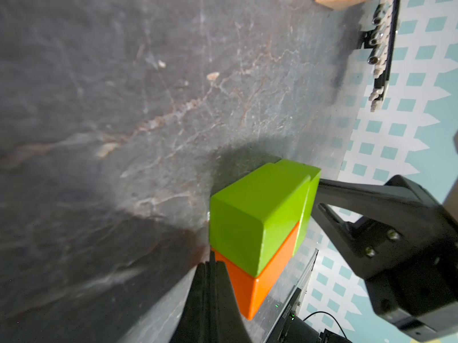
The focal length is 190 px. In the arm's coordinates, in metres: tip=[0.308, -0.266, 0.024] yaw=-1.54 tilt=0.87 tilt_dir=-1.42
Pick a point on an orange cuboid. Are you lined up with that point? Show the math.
Orange cuboid: pixel (252, 288)
Spot straight below the gripper: (194, 264)
Gap right in the picture ≈ 0.010 m
Gap up in the picture ≈ -0.003 m
Picture right, in the arm's axes = (cos(yaw), sin(yaw)) = (cos(-1.54), sin(-1.54)) = (0.031, -1.000)
Picture up, in the arm's axes = (-sin(yaw), cos(yaw)) = (1.000, 0.031)
Move = gap right * picture right + gap up * picture up = 0.010 * (0.031, -1.000) + (-0.003) * (1.000, 0.031) = (-0.003, -0.010) m
Target = tip + move = (0.308, -0.266) + (-0.003, -0.010) = (0.305, -0.276) m
Length of the move = sqrt((-0.003)^2 + (-0.010)^2) = 0.010 m
Lined up (within 0.02 m)? 0.010 < 0.02, so yes
